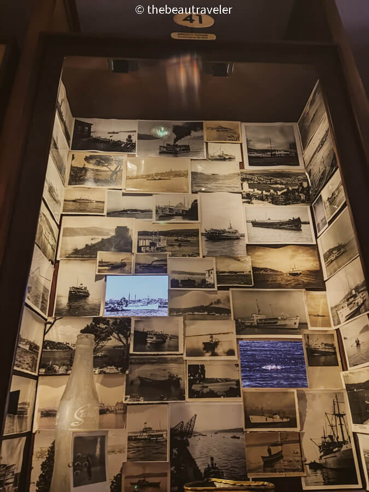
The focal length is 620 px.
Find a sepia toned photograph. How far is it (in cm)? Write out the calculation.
Pixel: (170, 139)
Edge pixels: (138, 137), (203, 141)
Apparent size = √((203 - 138)² + (141 - 137)²) = 65 px
True size ≈ 12.5 cm
Distance from the camera = focal length × true size / apparent size = 620 × 12.5 / 65 = 119.2 cm
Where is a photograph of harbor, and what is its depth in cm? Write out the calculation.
Pixel: (328, 445)
Edge pixels: (318, 390), (334, 488)
Apparent size = √((334 - 318)² + (488 - 390)²) = 99 px
True size ≈ 15.8 cm
Distance from the camera = focal length × true size / apparent size = 620 × 15.8 / 99 = 98.9 cm
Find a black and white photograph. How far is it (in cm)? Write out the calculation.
Pixel: (268, 312)
Edge pixels: (232, 310), (306, 314)
Apparent size = √((306 - 232)² + (314 - 310)²) = 74 px
True size ≈ 12.7 cm
Distance from the camera = focal length × true size / apparent size = 620 × 12.7 / 74 = 106.4 cm
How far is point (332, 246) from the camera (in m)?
1.053
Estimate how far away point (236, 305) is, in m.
1.060
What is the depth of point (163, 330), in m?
1.036
